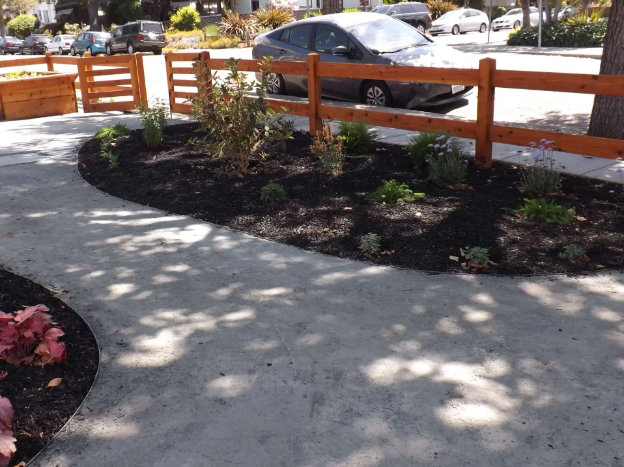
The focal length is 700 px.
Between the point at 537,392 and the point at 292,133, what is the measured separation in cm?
660

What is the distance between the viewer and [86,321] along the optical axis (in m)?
4.40

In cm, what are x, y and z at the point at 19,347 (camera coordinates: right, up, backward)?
(-163, -64, -380)

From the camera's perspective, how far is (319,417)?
11.2ft

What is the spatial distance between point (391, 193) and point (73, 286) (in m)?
3.08

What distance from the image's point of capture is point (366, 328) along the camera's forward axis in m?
4.33

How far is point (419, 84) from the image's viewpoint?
11225 millimetres

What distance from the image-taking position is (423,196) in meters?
6.72

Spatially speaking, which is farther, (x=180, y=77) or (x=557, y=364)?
(x=180, y=77)

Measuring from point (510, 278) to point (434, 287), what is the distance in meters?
0.56

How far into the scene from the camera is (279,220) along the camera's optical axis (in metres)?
6.43

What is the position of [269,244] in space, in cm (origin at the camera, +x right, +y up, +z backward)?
(-36, -10, -588)

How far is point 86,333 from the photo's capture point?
4225 mm

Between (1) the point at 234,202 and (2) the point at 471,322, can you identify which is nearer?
(2) the point at 471,322

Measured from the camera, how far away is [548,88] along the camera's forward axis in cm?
734

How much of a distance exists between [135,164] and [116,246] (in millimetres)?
3104

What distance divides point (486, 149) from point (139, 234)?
3.94 meters

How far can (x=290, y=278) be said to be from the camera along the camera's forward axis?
16.8 ft

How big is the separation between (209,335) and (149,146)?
5904 millimetres

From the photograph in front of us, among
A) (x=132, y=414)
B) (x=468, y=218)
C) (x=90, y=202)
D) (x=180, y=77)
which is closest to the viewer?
(x=132, y=414)

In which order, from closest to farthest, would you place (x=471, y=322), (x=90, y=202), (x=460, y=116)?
1. (x=471, y=322)
2. (x=90, y=202)
3. (x=460, y=116)

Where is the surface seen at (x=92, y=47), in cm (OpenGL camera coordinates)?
(-1229, 1042, -3915)

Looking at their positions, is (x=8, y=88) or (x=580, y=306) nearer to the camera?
(x=580, y=306)
